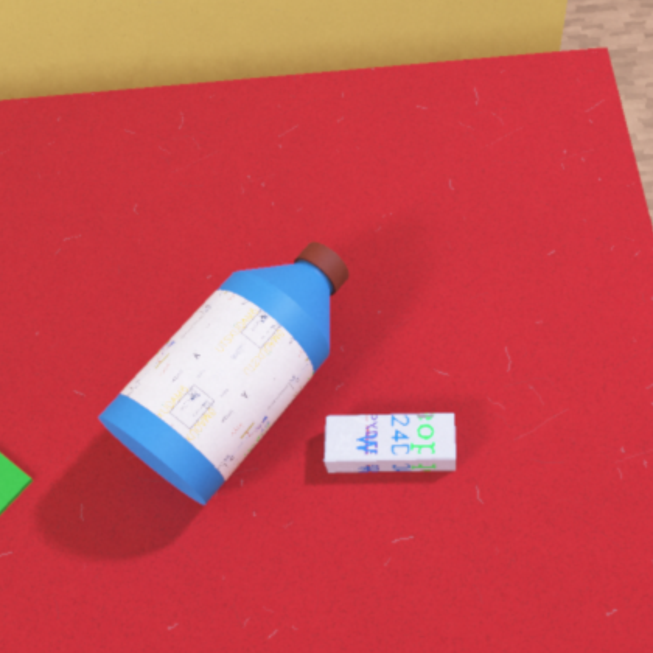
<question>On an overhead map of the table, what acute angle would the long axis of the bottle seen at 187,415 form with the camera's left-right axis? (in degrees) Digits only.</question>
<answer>52</answer>
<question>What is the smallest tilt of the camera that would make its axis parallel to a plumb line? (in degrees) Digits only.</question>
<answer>33</answer>
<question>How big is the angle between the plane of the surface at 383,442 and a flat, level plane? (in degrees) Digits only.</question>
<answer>0</answer>
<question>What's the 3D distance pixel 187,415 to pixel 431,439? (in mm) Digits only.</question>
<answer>125</answer>
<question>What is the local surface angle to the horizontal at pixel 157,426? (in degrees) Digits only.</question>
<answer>15</answer>
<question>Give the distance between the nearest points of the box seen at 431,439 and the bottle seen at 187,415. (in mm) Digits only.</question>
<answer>20</answer>
